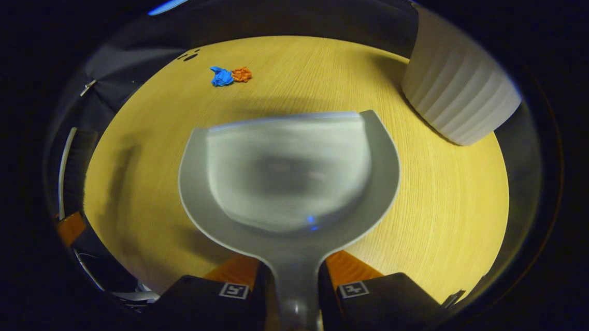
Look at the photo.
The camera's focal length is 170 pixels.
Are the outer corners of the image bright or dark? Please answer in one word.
Dark
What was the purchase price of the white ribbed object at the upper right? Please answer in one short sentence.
The price of the white ribbed object cannot be determined from the photo.
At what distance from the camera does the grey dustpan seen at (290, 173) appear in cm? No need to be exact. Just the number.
15
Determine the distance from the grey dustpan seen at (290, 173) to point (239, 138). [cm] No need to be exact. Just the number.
7
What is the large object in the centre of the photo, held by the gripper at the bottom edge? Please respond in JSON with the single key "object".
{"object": "dustpan"}
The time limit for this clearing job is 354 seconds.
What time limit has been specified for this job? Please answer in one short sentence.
The specified time limit is 354 seconds.
